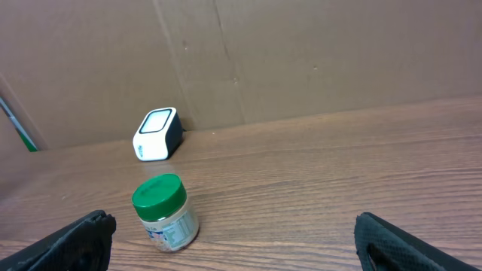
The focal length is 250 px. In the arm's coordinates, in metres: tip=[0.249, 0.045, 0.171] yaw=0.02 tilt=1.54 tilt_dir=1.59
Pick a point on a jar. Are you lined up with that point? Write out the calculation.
Jar: pixel (161, 202)
Spot straight below the gripper: below the picture
Error right in the picture ≈ -0.119 m
Error up in the picture ≈ 0.154 m
Picture right, in the arm's axes = (cos(yaw), sin(yaw)) = (cos(0.02), sin(0.02)) = (1.000, 0.020)
Picture up, in the arm's axes = (-sin(yaw), cos(yaw)) = (-0.020, 1.000)
Move = error right · picture right + error up · picture up = -0.119 · (1.000, 0.020) + 0.154 · (-0.020, 1.000) = (-0.122, 0.152) m
Target = tip + move = (0.249, 0.045) + (-0.122, 0.152) = (0.127, 0.197) m
Distance to move = √((-0.122)² + 0.152²) = 0.195 m
Lined up (within 0.02 m)? 0.195 ≥ 0.02, so no
